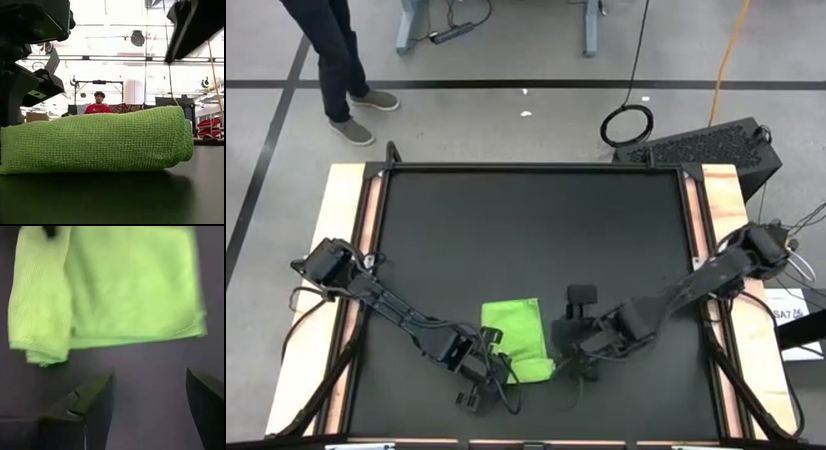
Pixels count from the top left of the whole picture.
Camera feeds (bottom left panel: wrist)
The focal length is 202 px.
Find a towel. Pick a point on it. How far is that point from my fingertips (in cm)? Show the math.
Where the fingertips would meet: at (153, 373), depth ≈ 10.9 cm
Towel: at (114, 288), depth ≈ 21.8 cm
Ahead = object depth - fingertip depth = 21.8 - 10.9 = 10.9 cm
Right of the fingertips ≈ -3.1 cm
Down from the fingertips ≈ -7.3 cm
Distance = √(ahead² + right² + down²) = √(10.9² + (-3.1)² + (-7.3)²) = 13.5 cm
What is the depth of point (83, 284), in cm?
21.2
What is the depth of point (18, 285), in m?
0.19
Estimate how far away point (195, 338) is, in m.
0.24
